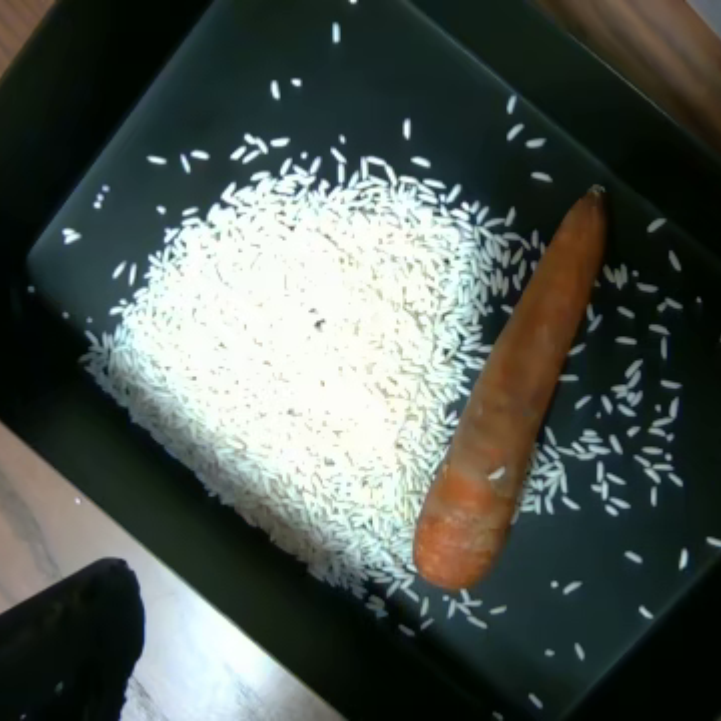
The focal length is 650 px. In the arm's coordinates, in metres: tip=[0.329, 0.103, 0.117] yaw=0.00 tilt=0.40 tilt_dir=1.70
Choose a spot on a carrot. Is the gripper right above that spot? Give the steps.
Carrot: at (473, 497)
Going straight down, the gripper lands at: (447, 453)
Gap right in the picture: about 0.008 m
Gap up in the picture: about -0.012 m
Picture right, in the arm's axes = (cos(yaw), sin(yaw)) = (cos(0.00), sin(0.00)) = (1.000, 0.000)
Picture up, in the arm's axes = (-sin(yaw), cos(yaw)) = (0.000, 1.000)
Move = gap right * picture right + gap up * picture up = 0.008 * (1.000, 0.000) + (-0.012) * (0.000, 1.000) = (0.008, -0.012) m
Target = tip + move = (0.329, 0.103) + (0.008, -0.012) = (0.337, 0.091) m
Length of the move = sqrt(0.008^2 + (-0.012)^2) = 0.014 m
Lined up (within 0.02 m)? 0.014 < 0.02, so yes
